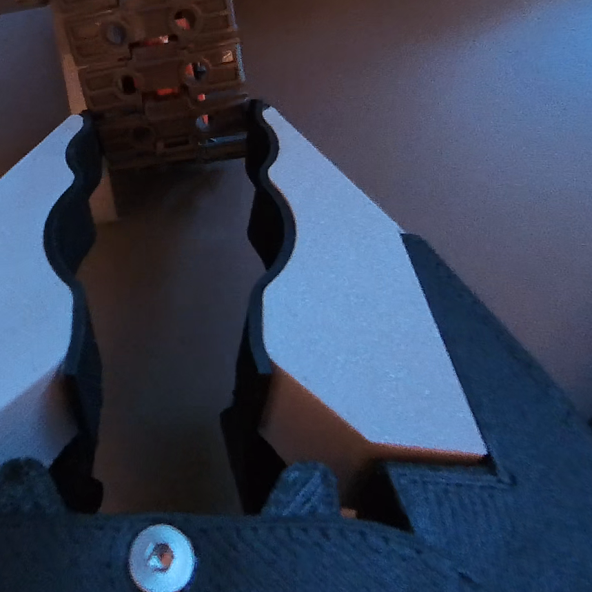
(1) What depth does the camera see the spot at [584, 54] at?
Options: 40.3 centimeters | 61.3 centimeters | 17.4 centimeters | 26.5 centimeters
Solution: 17.4 centimeters
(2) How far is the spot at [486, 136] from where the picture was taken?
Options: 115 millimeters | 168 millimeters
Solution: 168 millimeters
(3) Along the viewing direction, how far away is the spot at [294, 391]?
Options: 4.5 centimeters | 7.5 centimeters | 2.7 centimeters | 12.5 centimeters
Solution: 7.5 centimeters
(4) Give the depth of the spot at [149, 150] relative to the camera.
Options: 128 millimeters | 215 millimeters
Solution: 128 millimeters
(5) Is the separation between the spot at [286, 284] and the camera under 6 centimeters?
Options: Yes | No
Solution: No
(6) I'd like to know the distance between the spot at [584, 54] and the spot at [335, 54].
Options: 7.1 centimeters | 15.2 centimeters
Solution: 7.1 centimeters
